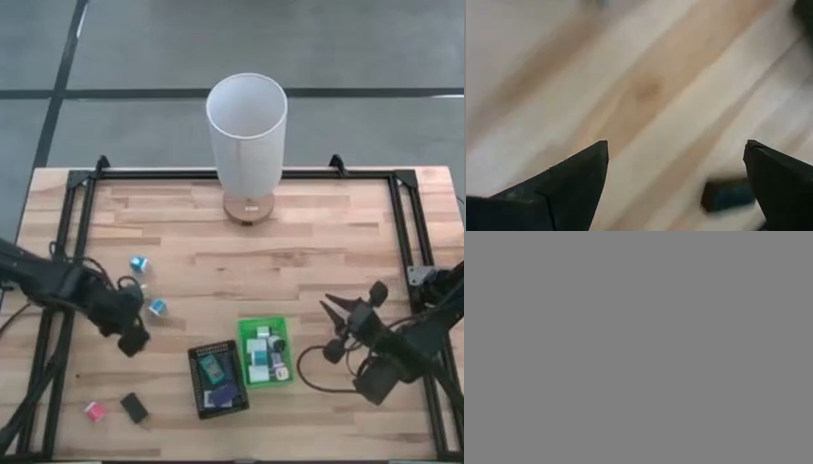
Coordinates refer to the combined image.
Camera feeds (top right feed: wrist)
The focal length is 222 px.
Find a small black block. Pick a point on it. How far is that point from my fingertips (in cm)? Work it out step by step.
Where the fingertips would meet: at (677, 149), depth ≈ 11.0 cm
Small black block: at (729, 195), depth ≈ 20.8 cm
Forward = object depth - fingertip depth = 20.8 - 11.0 = 9.8 cm
Right of the fingertips ≈ 5.9 cm
Down from the fingertips ≈ 6.1 cm
Distance = √(forward² + right² + down²) = √(9.8² + 5.9² + 6.1²) = 13.0 cm
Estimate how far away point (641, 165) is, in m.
0.17
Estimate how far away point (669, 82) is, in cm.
15.6
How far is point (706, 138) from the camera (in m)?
0.19
